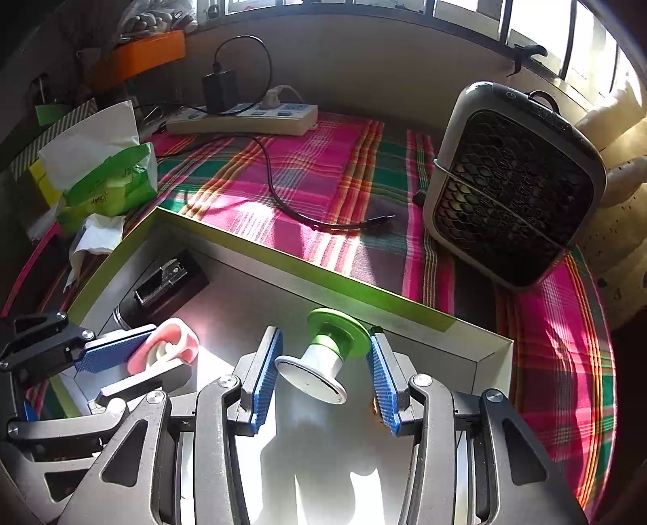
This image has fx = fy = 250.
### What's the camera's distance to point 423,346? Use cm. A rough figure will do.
13cm

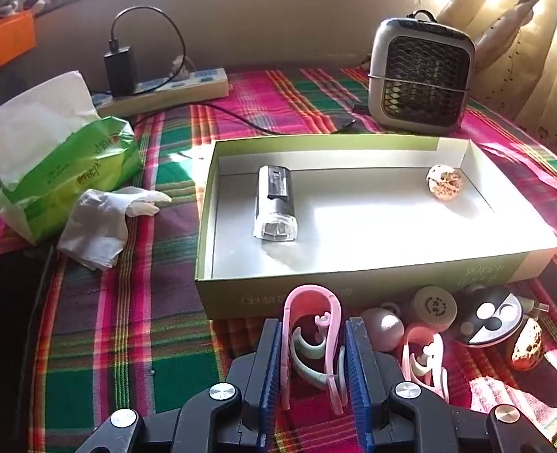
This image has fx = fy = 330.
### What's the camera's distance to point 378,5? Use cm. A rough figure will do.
54cm

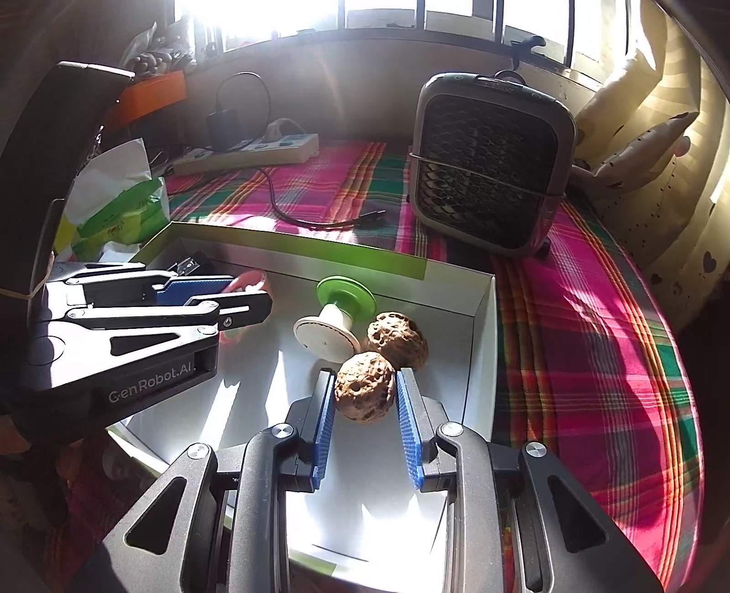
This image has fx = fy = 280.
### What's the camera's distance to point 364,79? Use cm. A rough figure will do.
38cm

